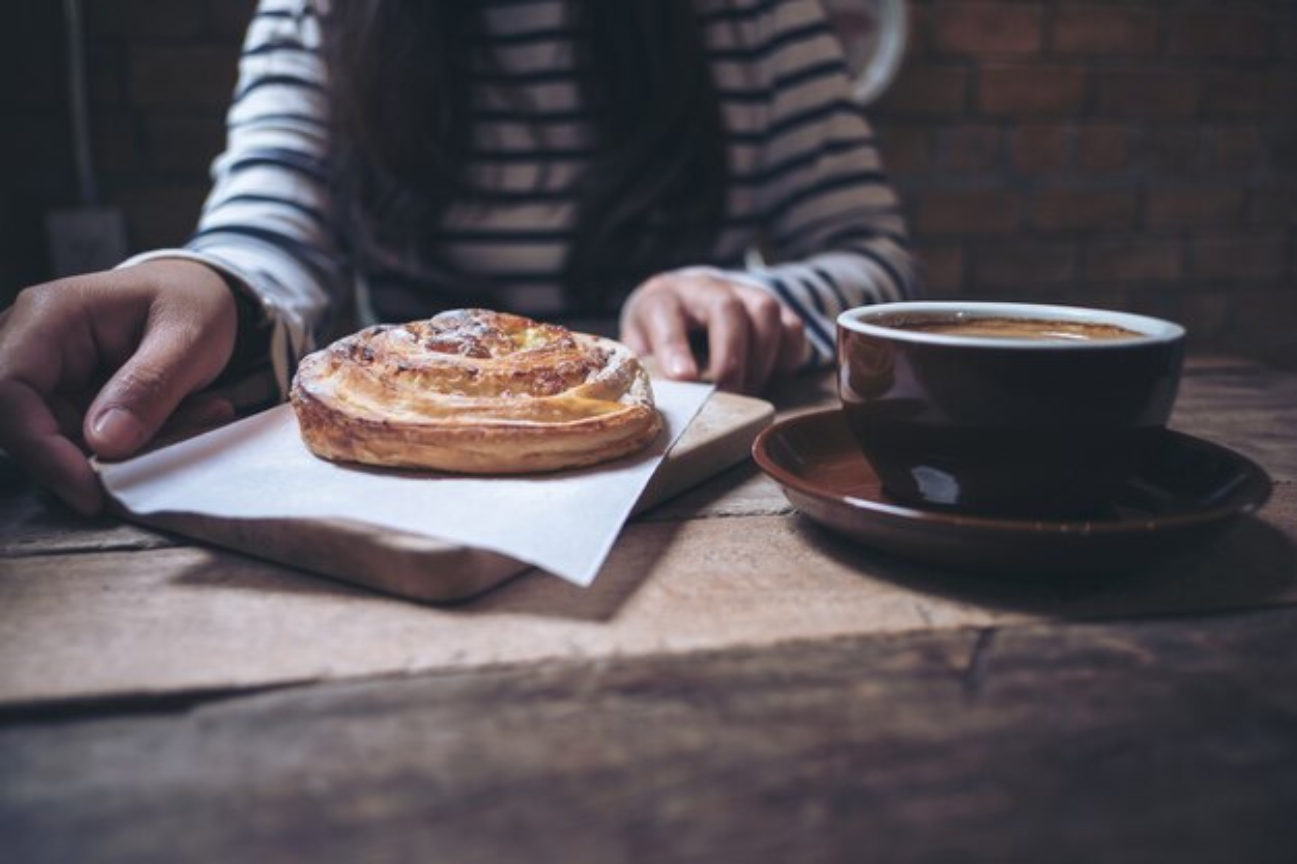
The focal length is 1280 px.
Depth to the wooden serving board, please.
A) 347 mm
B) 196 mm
A
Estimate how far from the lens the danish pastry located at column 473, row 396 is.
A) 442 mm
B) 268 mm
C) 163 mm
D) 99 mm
A
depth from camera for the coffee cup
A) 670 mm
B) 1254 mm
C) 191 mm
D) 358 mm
D
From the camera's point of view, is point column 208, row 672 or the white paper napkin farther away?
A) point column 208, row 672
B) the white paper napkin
B
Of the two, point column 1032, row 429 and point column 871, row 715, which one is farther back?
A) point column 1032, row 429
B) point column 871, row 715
A
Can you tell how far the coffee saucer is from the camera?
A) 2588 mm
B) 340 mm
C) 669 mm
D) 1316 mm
B
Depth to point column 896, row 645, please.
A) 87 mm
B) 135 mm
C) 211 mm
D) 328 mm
D
